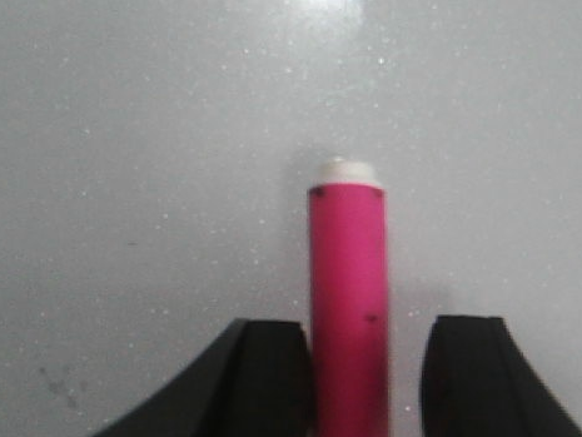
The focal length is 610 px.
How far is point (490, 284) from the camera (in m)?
0.125
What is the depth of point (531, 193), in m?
0.127
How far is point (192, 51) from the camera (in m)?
0.131
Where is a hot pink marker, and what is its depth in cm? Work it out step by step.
Location: (346, 336)
Edges: (313, 360), (388, 359)
Apparent size = √((388 − 313)² + (360 − 359)²) = 75 px
Real size ≈ 1.3 cm
Depth = focal length × real size / apparent size = 610 × 1.3 / 75 = 10.6 cm
